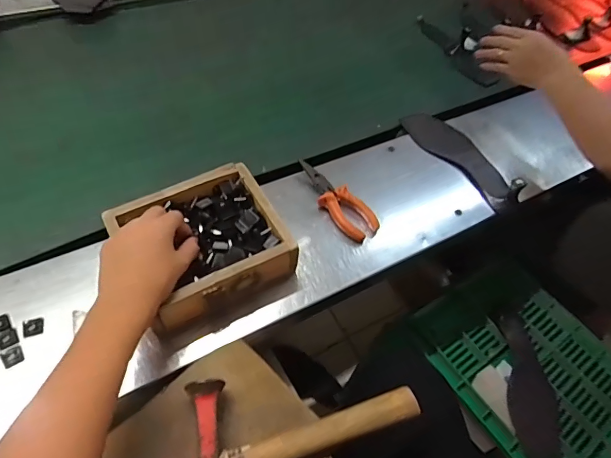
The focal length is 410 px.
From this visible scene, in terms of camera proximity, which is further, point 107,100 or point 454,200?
point 107,100

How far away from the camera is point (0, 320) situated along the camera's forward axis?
448 millimetres

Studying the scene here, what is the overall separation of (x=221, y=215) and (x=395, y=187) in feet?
0.926

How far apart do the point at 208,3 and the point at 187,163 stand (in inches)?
15.17

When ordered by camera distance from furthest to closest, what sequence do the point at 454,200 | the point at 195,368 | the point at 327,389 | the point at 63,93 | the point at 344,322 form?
the point at 344,322 → the point at 327,389 → the point at 63,93 → the point at 454,200 → the point at 195,368

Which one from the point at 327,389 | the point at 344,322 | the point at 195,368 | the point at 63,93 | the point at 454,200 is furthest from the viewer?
the point at 344,322

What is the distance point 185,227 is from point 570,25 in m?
1.237

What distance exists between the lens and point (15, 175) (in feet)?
2.132

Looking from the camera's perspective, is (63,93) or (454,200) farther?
(63,93)

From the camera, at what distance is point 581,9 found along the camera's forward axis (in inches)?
43.93

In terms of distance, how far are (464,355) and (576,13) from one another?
103.2cm

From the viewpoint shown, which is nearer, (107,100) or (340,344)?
(107,100)

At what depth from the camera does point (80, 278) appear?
489 millimetres

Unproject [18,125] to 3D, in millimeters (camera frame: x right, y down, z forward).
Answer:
(-479, -173, 688)

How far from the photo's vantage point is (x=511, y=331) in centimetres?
72.8

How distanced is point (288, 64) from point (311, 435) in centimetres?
70.5

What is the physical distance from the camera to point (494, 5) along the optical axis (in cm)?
115.2

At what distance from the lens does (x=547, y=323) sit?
2.588 feet

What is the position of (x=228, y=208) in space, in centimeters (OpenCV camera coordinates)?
(-9.7, -2.6, 51.9)

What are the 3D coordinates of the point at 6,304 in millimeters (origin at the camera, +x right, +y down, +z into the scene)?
(-334, 84, 461)

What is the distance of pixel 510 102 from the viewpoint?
727 millimetres

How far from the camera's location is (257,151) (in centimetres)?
74.8

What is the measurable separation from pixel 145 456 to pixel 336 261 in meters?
0.298
